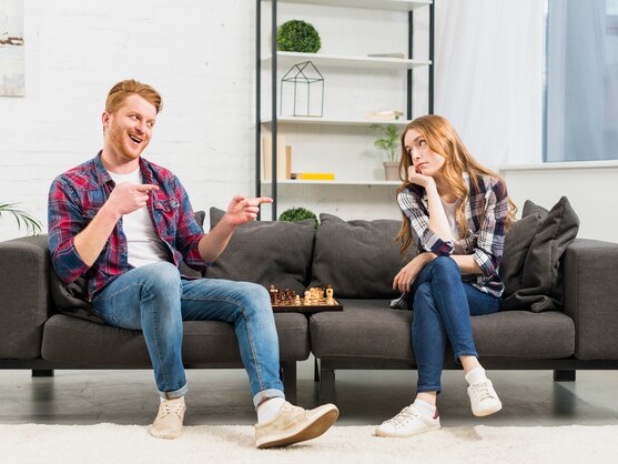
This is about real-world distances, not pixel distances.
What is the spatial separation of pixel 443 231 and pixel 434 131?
1.16 feet

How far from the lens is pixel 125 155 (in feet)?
9.66

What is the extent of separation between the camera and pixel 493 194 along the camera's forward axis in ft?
9.83

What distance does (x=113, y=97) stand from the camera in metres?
2.96

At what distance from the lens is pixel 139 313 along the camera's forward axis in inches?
108

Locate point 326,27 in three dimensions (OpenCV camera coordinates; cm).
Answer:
(10, -120, 532)

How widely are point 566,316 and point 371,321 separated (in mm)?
653

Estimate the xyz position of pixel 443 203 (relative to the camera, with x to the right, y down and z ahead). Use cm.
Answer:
(46, -10, 309)

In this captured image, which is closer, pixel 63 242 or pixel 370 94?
pixel 63 242

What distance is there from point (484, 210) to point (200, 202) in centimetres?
245

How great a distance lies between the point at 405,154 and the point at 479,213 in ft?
1.07

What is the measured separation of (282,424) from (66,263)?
838 millimetres

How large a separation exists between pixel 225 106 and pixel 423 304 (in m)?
2.68

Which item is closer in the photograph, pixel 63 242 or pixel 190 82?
pixel 63 242

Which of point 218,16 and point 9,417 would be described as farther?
point 218,16

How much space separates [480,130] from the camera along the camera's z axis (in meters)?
4.99

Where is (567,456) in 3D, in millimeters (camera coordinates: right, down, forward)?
(720, 626, 2516)

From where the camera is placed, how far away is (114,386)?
11.4 feet

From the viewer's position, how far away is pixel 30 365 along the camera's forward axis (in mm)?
2885

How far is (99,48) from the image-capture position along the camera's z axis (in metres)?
4.95

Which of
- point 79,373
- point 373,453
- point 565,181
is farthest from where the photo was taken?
point 565,181

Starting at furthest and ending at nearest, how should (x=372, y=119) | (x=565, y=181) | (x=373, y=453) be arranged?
1. (x=372, y=119)
2. (x=565, y=181)
3. (x=373, y=453)

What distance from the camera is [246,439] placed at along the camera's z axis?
2663 millimetres
